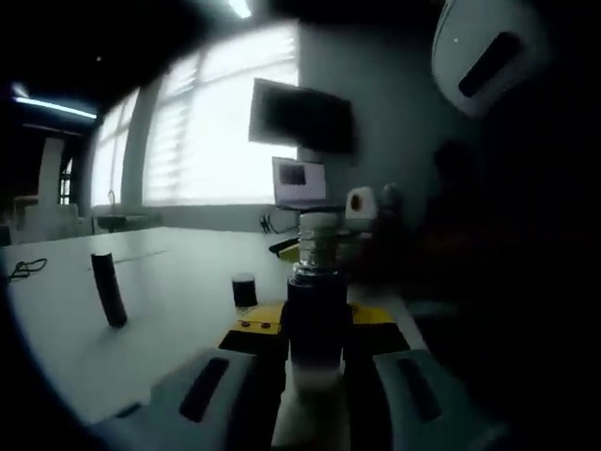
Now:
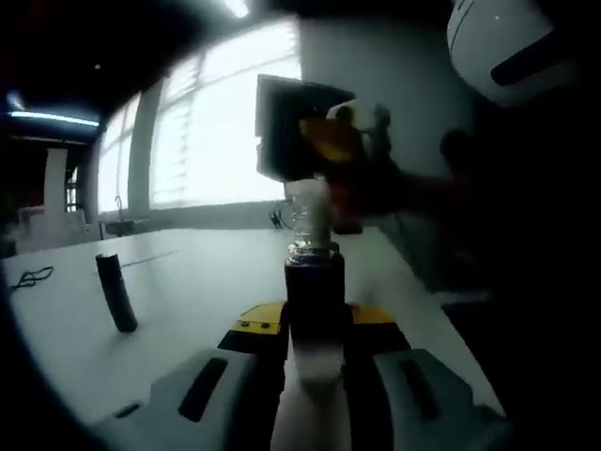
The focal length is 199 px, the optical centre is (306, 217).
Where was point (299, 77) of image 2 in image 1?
[295, 82]
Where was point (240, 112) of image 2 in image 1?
[236, 113]
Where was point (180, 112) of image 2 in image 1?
[177, 110]
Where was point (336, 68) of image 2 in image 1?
[334, 74]
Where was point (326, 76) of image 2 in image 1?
[322, 83]
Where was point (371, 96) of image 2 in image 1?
[363, 103]
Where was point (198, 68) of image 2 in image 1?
[198, 67]
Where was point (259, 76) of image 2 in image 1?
[256, 80]
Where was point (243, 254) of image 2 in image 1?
[232, 256]
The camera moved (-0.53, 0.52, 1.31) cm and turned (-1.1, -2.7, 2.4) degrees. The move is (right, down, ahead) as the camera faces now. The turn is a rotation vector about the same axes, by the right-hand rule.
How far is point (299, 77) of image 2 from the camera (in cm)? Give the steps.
Same point in image 1: (295, 82)
Lens distortion: too large to triangulate
Estimated depth ≈ 127.0 cm
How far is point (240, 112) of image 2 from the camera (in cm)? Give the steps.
Same point in image 1: (236, 113)
Lens distortion: too large to triangulate
Estimated depth ≈ 139.5 cm
